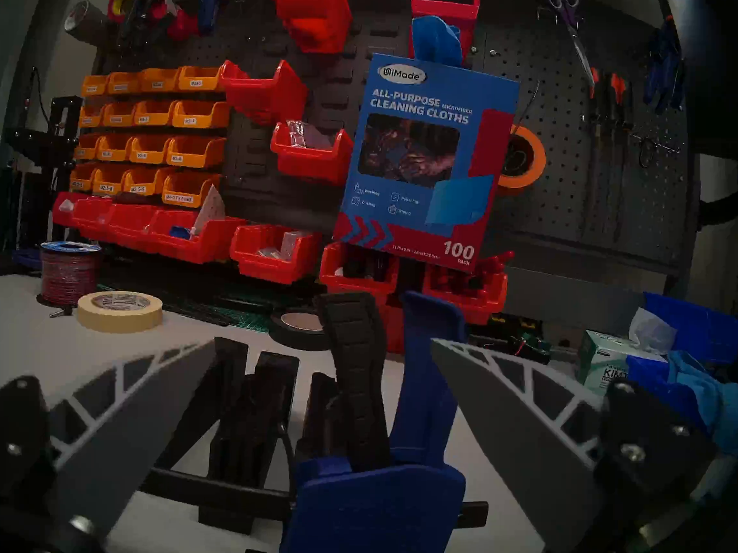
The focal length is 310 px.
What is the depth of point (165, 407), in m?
0.078
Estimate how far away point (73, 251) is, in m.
0.419
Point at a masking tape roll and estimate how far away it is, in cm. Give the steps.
Pixel: (109, 311)
Edge pixels: (77, 310), (162, 313)
Size in pixels = sqrt((162 - 77)^2 + (313 - 310)^2) = 85 px
True size ≈ 11.0 cm
Depth = focal length * true size / size in pixels = 310 * 11.0 / 85 = 40.1 cm
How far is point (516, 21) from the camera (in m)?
0.497
